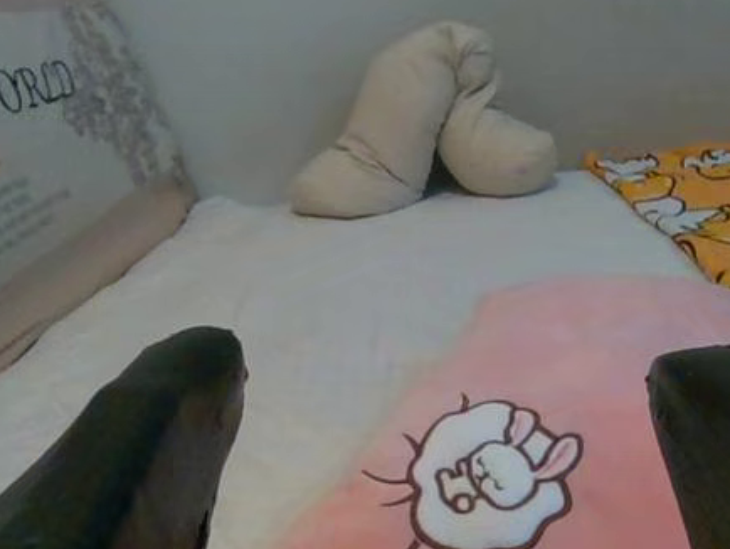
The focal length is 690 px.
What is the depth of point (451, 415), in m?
0.32
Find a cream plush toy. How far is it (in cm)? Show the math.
Location: (428, 93)
Edges: (404, 38), (425, 188)
Size in pixels = sqrt((425 - 404)**2 + (188 - 38)**2) = 151 px
Physical size ~ 25.3 cm
Distance = focal length * physical size / size in pixels = 690 * 25.3 / 151 = 115.6 cm
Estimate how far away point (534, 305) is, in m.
0.43
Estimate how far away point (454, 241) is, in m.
0.96
